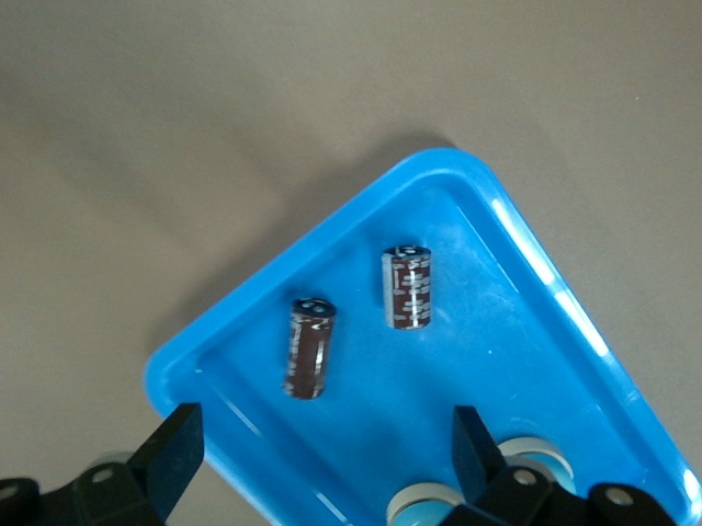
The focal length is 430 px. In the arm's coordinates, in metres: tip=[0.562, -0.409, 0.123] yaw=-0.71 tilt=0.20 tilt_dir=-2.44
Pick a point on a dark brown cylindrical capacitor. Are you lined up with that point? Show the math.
Dark brown cylindrical capacitor: at (313, 315)
Going straight down, the gripper lands at: (344, 306)
Gap right in the picture ≈ -0.018 m
Gap up in the picture ≈ 0.004 m
Picture right, in the arm's axes = (cos(yaw), sin(yaw)) = (cos(-0.71), sin(-0.71)) = (0.758, -0.652)
Picture up, in the arm's axes = (-sin(yaw), cos(yaw)) = (0.652, 0.758)
Move = gap right × picture right + gap up × picture up = -0.018 × (0.758, -0.652) + 0.004 × (0.652, 0.758) = (-0.011, 0.015) m
Goal = tip + move = (0.562, -0.409) + (-0.011, 0.015) = (0.551, -0.394) m
Length of the move = √((-0.011)² + 0.015²) = 0.019 m
Lined up (within 0.02 m)? 0.019 < 0.02, so yes
